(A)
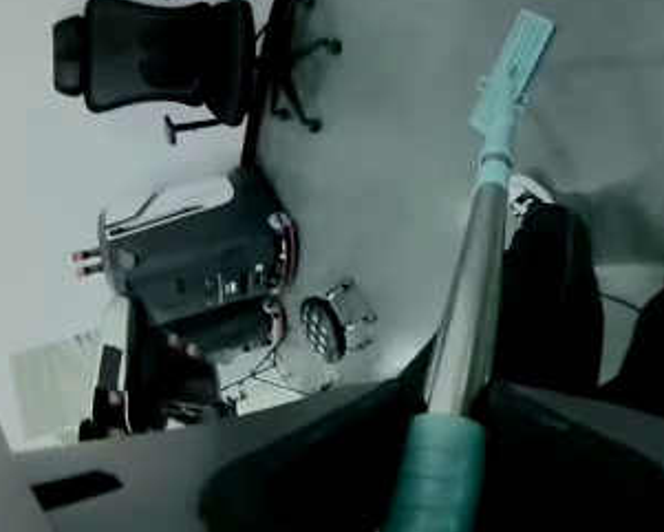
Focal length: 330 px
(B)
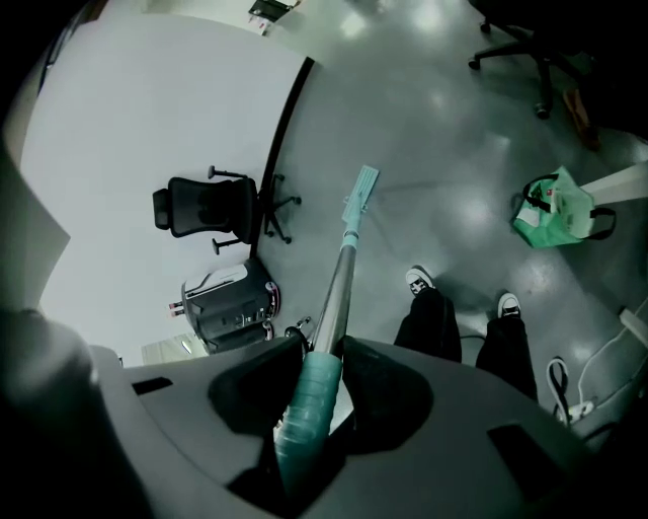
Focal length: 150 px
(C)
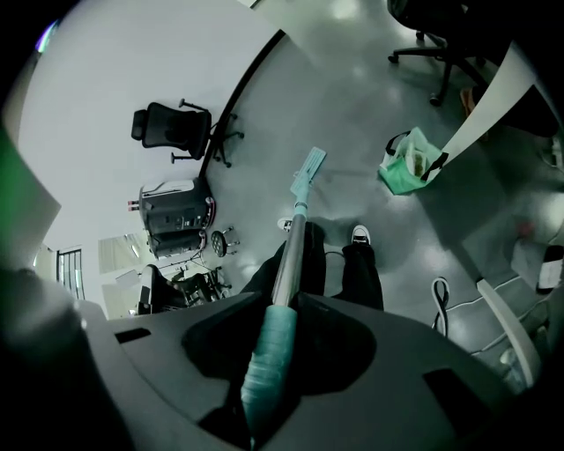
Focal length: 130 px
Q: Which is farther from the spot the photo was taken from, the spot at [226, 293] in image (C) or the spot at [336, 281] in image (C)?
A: The spot at [226, 293] in image (C).
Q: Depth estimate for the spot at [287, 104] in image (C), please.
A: 2.9 ft.
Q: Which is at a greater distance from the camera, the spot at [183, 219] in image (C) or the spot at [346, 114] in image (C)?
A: The spot at [183, 219] in image (C).
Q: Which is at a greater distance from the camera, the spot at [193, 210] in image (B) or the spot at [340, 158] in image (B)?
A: The spot at [193, 210] in image (B).
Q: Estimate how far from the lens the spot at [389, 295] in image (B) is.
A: 2.8 ft.
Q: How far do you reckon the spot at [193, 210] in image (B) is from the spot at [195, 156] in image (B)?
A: 1.5 ft.
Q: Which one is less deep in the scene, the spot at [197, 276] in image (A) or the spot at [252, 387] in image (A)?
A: The spot at [197, 276] in image (A).
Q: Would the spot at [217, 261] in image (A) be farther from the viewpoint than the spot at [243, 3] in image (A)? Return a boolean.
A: True
